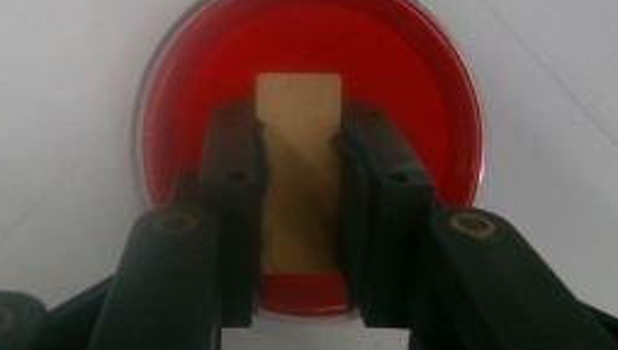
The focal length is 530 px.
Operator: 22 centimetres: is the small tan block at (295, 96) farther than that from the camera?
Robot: nope
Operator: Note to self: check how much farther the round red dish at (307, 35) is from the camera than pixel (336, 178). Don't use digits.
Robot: two centimetres
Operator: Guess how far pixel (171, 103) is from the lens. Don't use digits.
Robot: eleven centimetres
